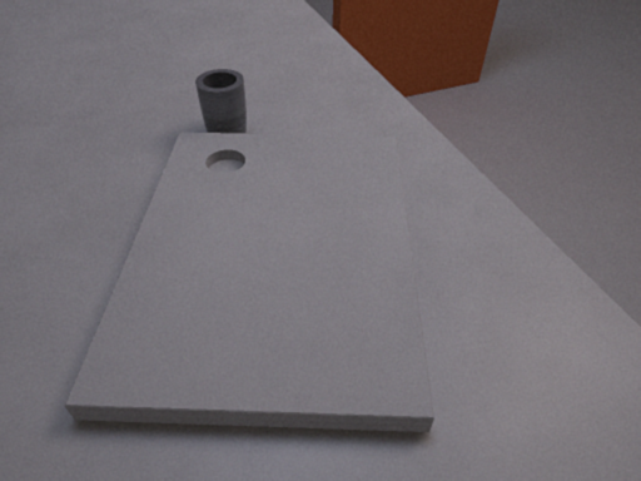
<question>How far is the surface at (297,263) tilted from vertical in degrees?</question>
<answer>90</answer>
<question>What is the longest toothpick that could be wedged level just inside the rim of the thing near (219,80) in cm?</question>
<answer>2.3</answer>
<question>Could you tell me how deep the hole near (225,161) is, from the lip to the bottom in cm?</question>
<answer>0.8</answer>
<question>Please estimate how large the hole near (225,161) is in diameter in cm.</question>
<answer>2.5</answer>
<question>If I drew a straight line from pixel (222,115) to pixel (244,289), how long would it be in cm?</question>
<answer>14.9</answer>
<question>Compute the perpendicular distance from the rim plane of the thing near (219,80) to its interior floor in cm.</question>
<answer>3.7</answer>
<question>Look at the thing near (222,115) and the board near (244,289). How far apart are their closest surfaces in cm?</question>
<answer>0.8</answer>
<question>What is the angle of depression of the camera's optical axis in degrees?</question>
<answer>45</answer>
